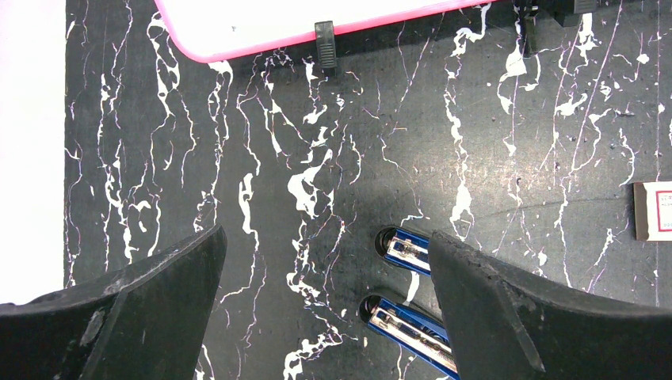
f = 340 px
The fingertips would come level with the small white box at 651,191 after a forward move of 6.0 cm.
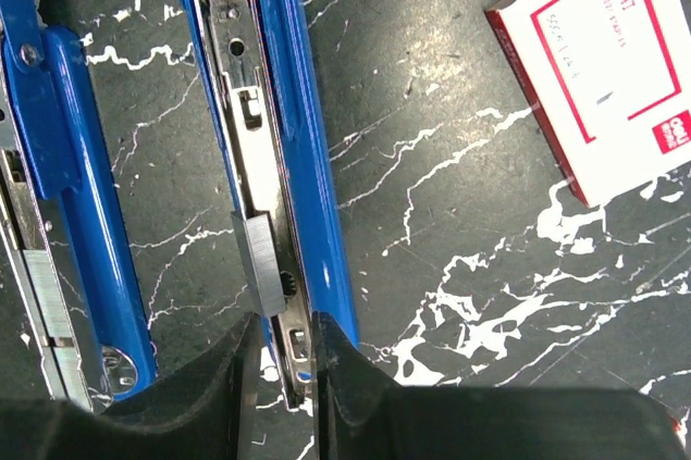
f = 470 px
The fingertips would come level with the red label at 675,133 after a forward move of 3.3 cm.
